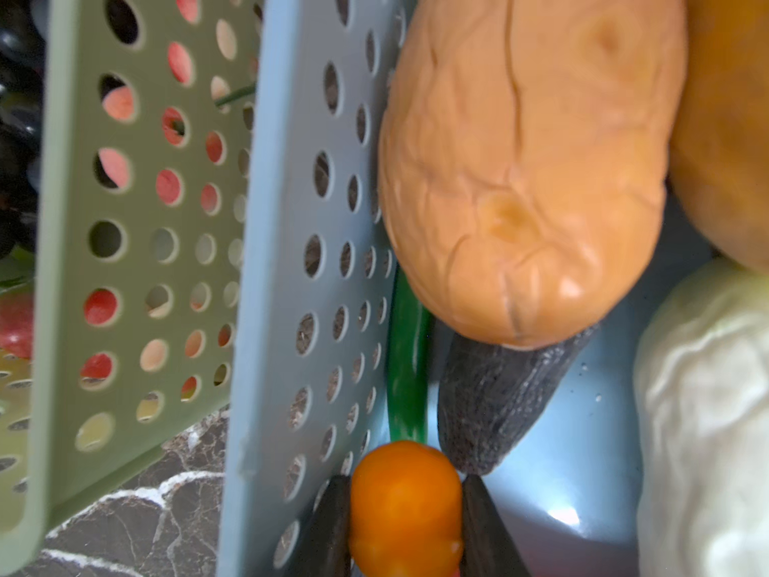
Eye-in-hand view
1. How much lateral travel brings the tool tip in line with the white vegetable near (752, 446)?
Right by 76 mm.
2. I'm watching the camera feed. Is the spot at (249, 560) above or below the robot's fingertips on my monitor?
Below.
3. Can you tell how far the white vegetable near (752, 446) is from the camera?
73 mm.
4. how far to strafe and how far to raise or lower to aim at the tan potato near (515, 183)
Right by 19 mm and up by 79 mm.
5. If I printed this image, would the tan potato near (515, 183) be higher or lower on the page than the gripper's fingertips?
Higher.
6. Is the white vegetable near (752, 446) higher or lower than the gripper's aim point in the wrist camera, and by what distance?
Up by 29 mm.
